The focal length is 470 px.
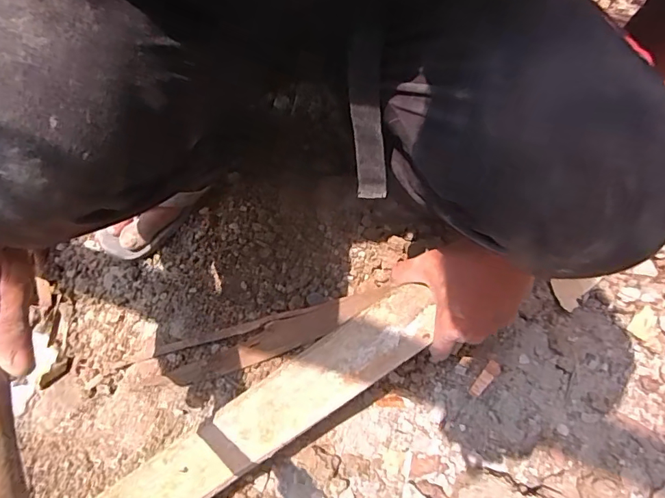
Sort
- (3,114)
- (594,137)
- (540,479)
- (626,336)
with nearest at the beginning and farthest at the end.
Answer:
(3,114) → (594,137) → (540,479) → (626,336)

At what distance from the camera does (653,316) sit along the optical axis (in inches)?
22.33

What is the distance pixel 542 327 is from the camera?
560 mm

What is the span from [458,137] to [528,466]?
394mm

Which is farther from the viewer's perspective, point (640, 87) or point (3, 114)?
point (640, 87)

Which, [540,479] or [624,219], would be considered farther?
[540,479]

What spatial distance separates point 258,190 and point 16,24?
0.415m

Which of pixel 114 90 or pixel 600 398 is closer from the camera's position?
pixel 114 90

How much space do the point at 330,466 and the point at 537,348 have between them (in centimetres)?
27.1

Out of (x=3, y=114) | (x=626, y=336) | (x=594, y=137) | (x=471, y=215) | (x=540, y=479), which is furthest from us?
(x=626, y=336)

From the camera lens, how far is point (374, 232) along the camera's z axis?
581 mm

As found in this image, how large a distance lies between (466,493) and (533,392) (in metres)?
0.149

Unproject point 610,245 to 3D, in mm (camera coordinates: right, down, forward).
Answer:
(140, -2, 237)

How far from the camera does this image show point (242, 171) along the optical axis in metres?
0.632

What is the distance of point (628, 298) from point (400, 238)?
0.294m

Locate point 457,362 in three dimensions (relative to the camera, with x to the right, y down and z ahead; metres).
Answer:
(0.146, 0.132, 0.546)

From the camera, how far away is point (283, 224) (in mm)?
591

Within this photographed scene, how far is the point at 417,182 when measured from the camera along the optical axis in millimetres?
349

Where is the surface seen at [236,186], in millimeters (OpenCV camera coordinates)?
(-127, -83, 622)

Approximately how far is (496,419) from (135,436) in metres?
0.394

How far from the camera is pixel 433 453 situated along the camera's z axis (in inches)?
20.12

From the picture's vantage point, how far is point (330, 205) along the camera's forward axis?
592 mm

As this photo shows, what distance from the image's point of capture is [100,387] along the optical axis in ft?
1.760
